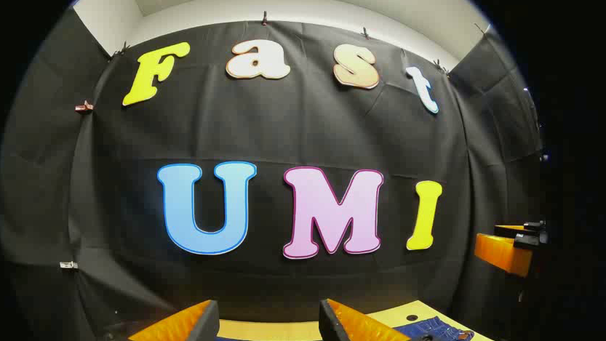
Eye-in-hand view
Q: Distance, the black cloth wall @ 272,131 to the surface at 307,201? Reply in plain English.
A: 211 millimeters
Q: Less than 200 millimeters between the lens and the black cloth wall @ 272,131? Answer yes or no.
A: No.
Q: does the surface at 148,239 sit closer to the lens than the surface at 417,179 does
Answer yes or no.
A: Yes.
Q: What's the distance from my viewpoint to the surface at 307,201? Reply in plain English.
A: About 558 millimeters.
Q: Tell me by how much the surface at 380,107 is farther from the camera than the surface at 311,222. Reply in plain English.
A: I'd say 87 millimeters.
